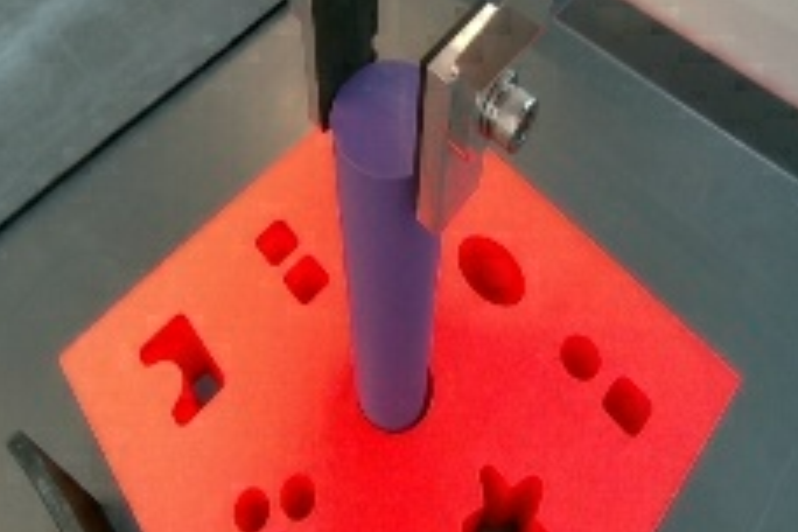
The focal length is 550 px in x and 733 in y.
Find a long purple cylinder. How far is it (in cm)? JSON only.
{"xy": [390, 257], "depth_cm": 15.6}
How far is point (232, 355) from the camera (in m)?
0.263
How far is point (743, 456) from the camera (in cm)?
27.8
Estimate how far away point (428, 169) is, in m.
0.123
